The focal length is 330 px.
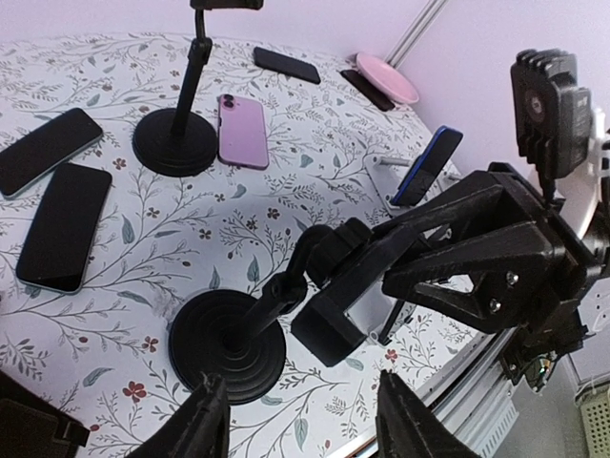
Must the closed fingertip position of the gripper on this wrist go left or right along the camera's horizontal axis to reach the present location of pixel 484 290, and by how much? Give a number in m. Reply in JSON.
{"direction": "right", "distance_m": 0.096}

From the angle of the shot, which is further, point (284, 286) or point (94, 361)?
point (94, 361)

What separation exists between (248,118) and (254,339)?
0.32m

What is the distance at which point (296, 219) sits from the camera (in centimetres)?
41.2

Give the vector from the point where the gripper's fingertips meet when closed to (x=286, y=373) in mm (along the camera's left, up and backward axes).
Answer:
(16, -96, -206)

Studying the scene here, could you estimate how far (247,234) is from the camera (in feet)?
1.21

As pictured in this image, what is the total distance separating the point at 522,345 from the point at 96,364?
0.64m

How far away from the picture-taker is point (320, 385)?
1.006 feet

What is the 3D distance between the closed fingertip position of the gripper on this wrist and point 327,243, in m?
0.06

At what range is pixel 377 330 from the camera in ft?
1.17

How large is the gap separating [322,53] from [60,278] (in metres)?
0.74

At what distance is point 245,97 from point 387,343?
1.385 feet

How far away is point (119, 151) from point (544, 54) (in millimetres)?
406

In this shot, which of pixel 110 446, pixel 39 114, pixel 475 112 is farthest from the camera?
pixel 475 112

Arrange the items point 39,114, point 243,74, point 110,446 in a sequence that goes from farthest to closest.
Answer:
point 243,74, point 39,114, point 110,446

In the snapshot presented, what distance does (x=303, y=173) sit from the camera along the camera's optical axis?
0.47 m

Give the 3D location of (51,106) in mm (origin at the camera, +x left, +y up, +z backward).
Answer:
(334, 157, -326)

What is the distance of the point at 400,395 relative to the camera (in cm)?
7.6

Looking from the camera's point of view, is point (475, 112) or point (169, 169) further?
point (475, 112)

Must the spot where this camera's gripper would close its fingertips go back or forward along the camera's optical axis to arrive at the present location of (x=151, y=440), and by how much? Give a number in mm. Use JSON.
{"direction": "back", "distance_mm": 38}

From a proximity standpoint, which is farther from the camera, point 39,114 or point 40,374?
point 39,114

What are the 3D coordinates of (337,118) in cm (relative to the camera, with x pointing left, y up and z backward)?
(-6.7, 19.8, -58.8)

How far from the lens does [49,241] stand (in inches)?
9.69

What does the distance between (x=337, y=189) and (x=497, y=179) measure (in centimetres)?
32.7

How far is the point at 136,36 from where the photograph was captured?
47.2 centimetres

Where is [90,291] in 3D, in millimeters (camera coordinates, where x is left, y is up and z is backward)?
(196, -62, -253)

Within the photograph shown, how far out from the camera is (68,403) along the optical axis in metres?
0.19
